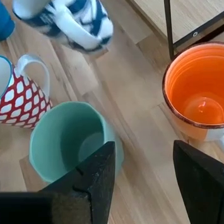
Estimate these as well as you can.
required lateral move for the orange mug at column 214, row 95:
right
remaining TCP advance to the orange mug at column 214, row 95 (meters):
0.156
